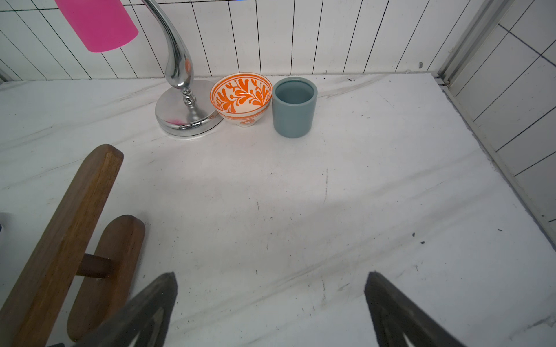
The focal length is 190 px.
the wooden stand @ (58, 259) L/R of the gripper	left
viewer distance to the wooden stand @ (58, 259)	15.7cm
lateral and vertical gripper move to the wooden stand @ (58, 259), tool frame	17.2cm left, 4.1cm down
